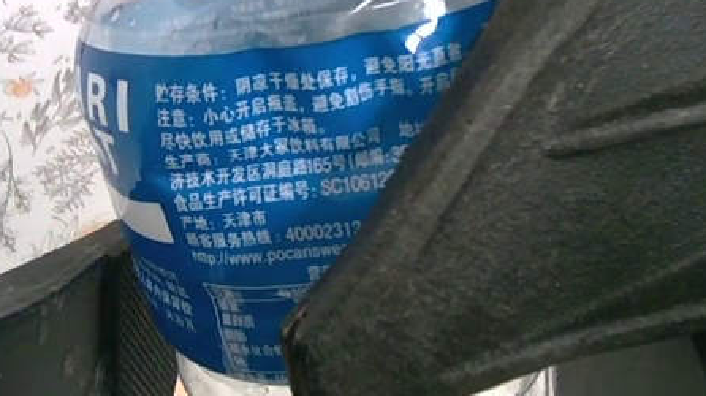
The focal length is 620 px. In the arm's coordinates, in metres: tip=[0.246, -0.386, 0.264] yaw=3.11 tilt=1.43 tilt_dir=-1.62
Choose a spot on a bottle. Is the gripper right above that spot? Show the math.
Bottle: pixel (268, 149)
Going straight down, the gripper lands at: (315, 379)
Offset right in the picture ~ -0.018 m
Offset up in the picture ~ -0.026 m (measured parallel to the ground, though from here the point appears above the landing spot)
Picture right, in the arm's axes = (cos(yaw), sin(yaw)) = (cos(3.11), sin(3.11)) = (-1.000, 0.032)
Picture up, in the arm's axes = (-sin(yaw), cos(yaw)) = (-0.032, -1.000)
Move = offset right * picture right + offset up * picture up = -0.018 * (-1.000, 0.032) + (-0.026) * (-0.032, -1.000) = (0.019, 0.025) m
Target = tip + move = (0.246, -0.386) + (0.019, 0.025) = (0.265, -0.361) m
Distance to move = sqrt(0.019**2 + 0.025**2) = 0.031 m
Lined up (within 0.02 m)? 0.031 >= 0.02, so no
